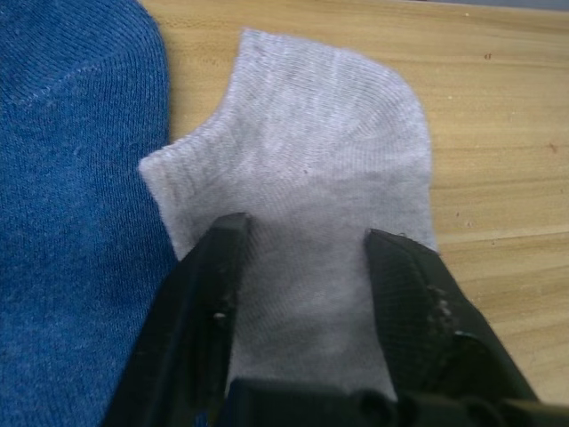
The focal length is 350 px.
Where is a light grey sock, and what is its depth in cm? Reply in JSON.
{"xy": [315, 144], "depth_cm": 11.1}
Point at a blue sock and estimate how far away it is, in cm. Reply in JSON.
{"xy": [85, 251], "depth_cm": 9.8}
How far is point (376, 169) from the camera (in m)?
0.112
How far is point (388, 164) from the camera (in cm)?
11.4
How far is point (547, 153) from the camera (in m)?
0.141
